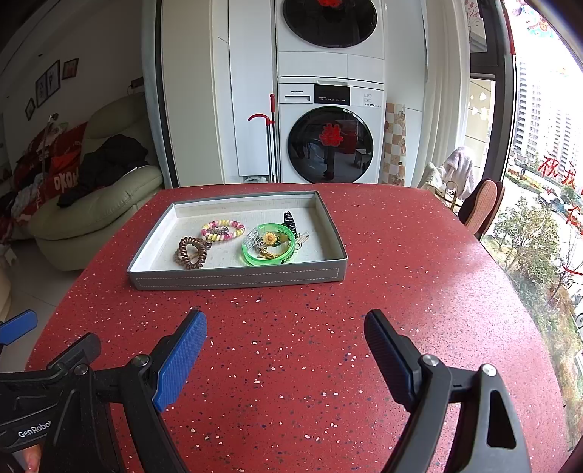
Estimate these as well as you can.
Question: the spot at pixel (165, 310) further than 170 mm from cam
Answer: yes

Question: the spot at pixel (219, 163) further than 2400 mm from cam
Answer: no

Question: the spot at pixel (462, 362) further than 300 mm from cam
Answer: no

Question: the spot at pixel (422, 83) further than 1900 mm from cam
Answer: no

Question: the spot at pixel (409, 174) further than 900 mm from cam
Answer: yes

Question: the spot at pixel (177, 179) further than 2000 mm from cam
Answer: no

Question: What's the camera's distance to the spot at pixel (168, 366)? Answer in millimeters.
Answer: Its depth is about 63 mm.

